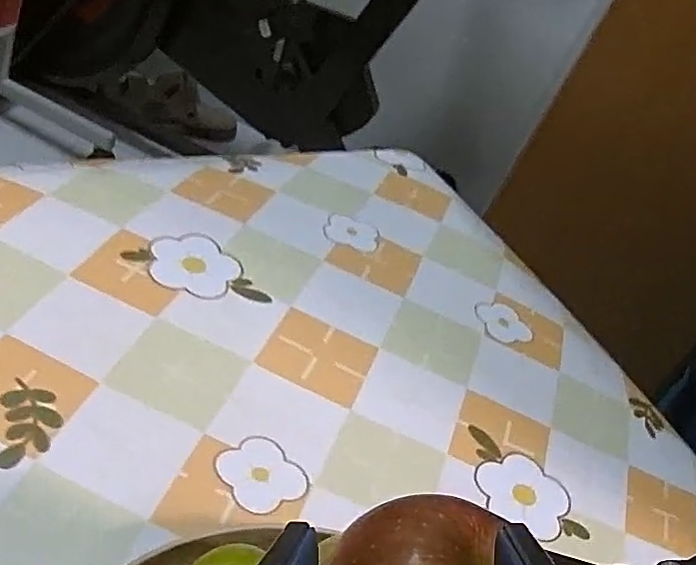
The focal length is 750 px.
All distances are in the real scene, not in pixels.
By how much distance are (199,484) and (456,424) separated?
0.490 ft

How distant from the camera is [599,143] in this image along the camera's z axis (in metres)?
0.790

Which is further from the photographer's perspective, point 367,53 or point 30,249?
point 367,53

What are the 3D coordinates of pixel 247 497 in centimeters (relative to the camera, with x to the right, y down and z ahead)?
(-4.5, 9.2, 31.3)

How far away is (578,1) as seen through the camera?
1.243 metres

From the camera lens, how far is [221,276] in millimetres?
419

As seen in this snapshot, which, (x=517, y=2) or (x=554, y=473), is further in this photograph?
(x=517, y=2)

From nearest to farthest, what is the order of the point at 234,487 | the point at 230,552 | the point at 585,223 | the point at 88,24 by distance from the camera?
the point at 230,552 → the point at 234,487 → the point at 585,223 → the point at 88,24

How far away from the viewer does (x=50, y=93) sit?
1296mm

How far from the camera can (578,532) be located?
1.183ft

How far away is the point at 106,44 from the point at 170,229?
0.977 m

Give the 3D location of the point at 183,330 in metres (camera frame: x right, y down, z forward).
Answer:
(-0.085, 0.024, 0.377)

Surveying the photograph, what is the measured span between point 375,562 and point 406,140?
1.384 metres

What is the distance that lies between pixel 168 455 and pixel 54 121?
1135 millimetres

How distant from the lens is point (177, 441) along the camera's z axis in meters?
0.323

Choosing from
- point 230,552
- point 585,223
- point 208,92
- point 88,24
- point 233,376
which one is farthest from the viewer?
point 208,92

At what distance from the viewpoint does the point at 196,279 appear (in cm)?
41.2

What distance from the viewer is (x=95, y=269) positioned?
38.9 cm

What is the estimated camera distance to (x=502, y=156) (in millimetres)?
1442

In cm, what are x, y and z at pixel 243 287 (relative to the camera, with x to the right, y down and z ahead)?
(-5.9, 0.3, 41.9)

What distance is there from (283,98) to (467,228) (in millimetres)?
728

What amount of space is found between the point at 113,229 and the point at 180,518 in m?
0.192

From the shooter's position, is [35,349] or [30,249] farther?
[30,249]
